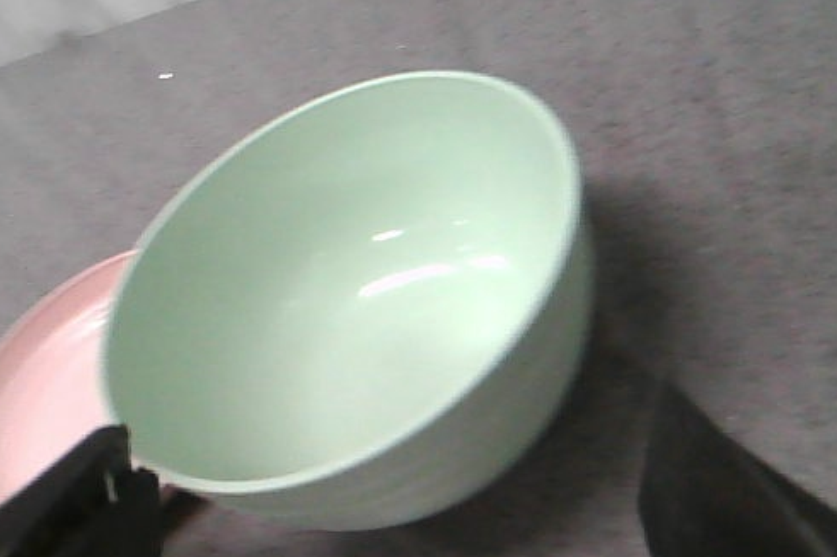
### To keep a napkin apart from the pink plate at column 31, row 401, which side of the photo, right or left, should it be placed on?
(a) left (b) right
b

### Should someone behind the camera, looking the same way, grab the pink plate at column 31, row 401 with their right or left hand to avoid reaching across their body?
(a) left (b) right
a

